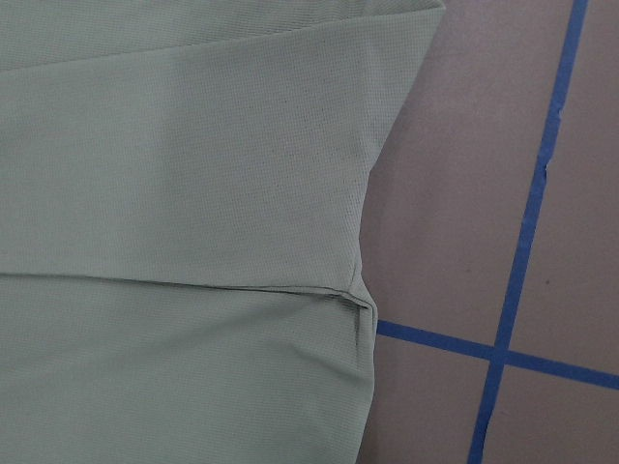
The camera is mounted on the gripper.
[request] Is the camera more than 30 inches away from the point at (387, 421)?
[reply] Nope.
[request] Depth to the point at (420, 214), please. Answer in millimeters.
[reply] 314 millimeters.
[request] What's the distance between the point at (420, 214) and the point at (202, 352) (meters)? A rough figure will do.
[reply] 0.18 meters.
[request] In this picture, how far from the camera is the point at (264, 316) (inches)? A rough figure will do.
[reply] 12 inches.
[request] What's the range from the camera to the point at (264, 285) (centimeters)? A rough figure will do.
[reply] 32 centimeters.
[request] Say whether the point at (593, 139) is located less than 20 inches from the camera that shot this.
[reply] Yep.
